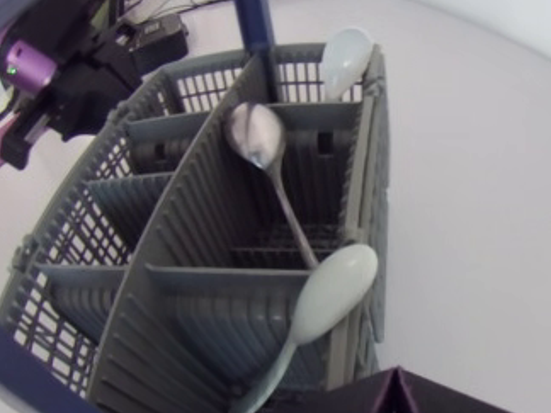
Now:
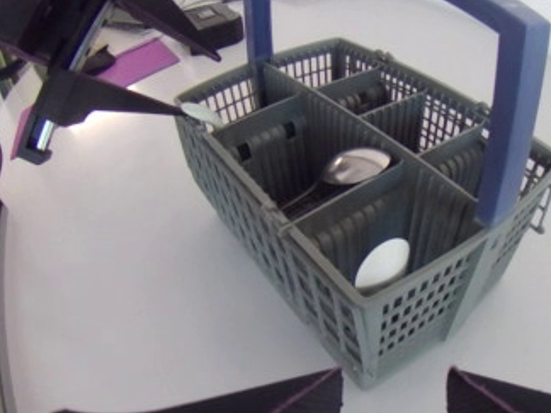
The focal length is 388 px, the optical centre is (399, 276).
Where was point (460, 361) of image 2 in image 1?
out of view
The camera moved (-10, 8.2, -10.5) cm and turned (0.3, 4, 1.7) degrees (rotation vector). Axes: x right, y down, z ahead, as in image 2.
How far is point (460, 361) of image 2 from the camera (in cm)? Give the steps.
Same point in image 1: out of view, so can't triangulate
Depth by eye ≈ 25.4 cm
